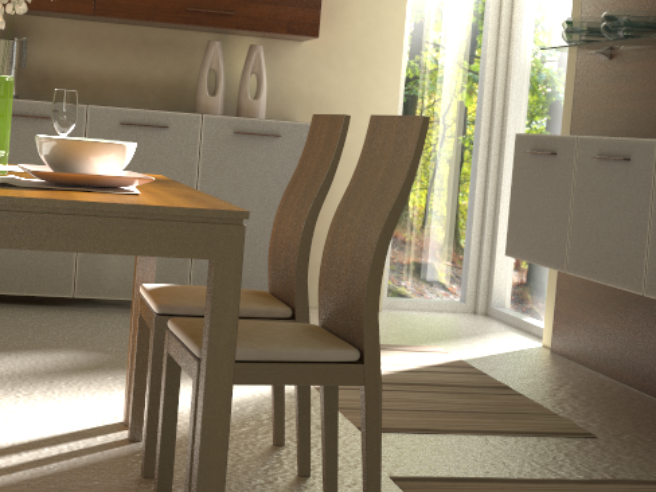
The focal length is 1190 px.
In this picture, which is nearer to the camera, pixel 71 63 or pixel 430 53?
pixel 71 63

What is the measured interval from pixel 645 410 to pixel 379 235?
233 centimetres

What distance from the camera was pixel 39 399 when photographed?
3978 mm

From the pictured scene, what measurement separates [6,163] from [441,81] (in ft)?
13.6

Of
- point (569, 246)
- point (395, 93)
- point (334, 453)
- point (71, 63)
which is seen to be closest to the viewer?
point (334, 453)

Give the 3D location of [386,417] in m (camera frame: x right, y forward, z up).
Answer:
(0.20, 4.17, -0.59)

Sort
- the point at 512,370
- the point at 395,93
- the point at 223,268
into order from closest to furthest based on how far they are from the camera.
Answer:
1. the point at 223,268
2. the point at 512,370
3. the point at 395,93

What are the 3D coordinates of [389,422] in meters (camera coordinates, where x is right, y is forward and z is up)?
(0.21, 4.09, -0.60)

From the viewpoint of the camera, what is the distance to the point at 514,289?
262 inches

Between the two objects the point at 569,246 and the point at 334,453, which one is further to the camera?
the point at 569,246

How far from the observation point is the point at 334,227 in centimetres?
303

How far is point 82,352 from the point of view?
483cm

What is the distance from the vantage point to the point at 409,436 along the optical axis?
155 inches

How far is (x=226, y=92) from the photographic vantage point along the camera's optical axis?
636 centimetres

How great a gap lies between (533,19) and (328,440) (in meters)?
4.04

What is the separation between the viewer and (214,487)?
244 cm

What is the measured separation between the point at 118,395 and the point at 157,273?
6.35 feet

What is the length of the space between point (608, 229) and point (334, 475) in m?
1.97

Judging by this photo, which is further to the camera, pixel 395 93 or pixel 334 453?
pixel 395 93

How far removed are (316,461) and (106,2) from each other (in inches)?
123

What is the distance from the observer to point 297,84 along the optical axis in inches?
254

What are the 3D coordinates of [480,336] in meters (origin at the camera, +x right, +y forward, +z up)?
(0.77, 6.14, -0.46)

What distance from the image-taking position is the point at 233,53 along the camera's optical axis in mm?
6349
